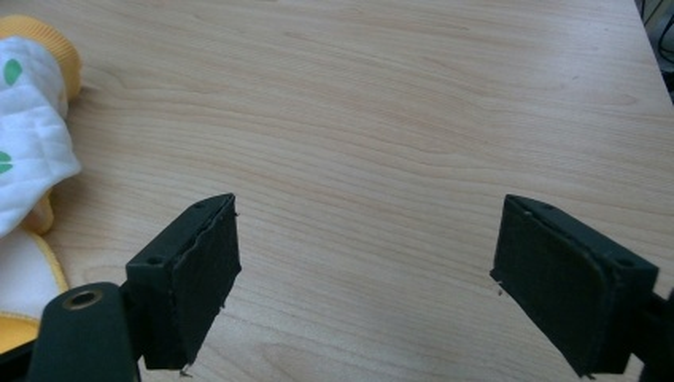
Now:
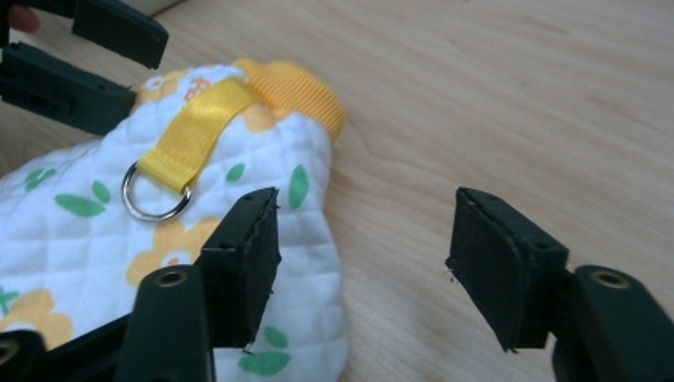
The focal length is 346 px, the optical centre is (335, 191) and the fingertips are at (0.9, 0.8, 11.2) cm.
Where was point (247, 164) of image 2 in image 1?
out of view
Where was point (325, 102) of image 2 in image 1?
[50, 37]
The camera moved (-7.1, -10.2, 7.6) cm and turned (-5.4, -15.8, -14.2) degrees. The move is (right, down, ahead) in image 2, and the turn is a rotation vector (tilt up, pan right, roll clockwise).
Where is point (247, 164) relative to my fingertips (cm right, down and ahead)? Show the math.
In image 1: out of view, so can't triangulate
Estimated depth: about 11.5 cm
Right of the camera = (x - centre x) * depth / focal length = (247 - 335) * 11.5 / 346 = -2.9 cm
Down from the camera = (y - centre y) * depth / focal length = (164 - 191) * 11.5 / 346 = -0.9 cm
From the fingertips = (right, down, depth) - fingertips = (-2.9, -0.9, 11.5) - (0.9, 0.8, 11.2) = (-3.8, -1.7, 0.3) cm
Between the fingers? maybe
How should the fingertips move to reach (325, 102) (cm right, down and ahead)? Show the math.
In image 1: (50, 37)
Lens distortion: small
Corrected for the turn = (50, 37) rotated by (5.4, 15.8, 14.2) degrees = (215, -26)
Disparity in y = -26 - 102 = -128 px
Pixels from centre = -26 - 191 = -217 px
Depth = (focal length * move down - pixels from centre * move ahead) / disparity = (346 * (-10.2) - (-217) * 7.6) / (-128) = (-3529.2 - (-1649.2)) / (-128) = -1880 / (-128) = 14.7 cm
Right of the camera = (x - centre x) * depth / focal length = (325 - 335) * 14.7 / 346 = -0.4 cm
Down from the camera = (y - centre y) * depth / focal length = (102 - 191) * 14.7 / 346 = -3.8 cm
From the fingertips = (right, down, depth) - fingertips = (-0.4, -3.8, 14.7) - (0.9, 0.8, 11.2) = (-1.3, -4.6, 3.5) cm
Between the fingers? no
